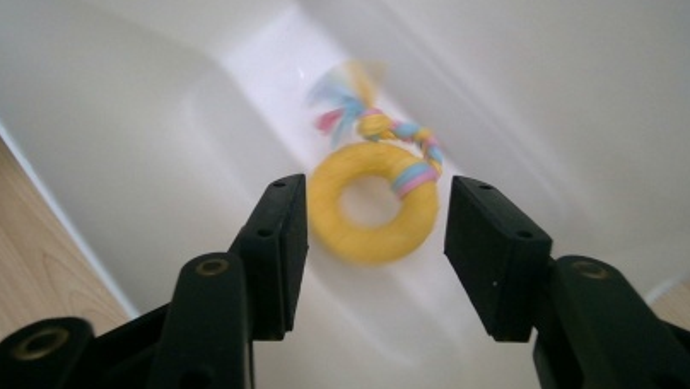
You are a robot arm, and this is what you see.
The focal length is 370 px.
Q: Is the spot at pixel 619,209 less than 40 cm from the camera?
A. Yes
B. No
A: A
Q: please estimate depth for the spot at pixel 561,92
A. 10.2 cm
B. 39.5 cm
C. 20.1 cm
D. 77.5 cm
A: C
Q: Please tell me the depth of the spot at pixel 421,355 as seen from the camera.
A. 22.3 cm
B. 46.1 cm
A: A
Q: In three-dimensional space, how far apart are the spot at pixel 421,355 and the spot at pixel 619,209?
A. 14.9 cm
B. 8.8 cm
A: A
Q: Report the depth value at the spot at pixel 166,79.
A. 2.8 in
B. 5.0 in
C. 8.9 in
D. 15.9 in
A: C
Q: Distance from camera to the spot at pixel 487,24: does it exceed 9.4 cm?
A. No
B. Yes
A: B
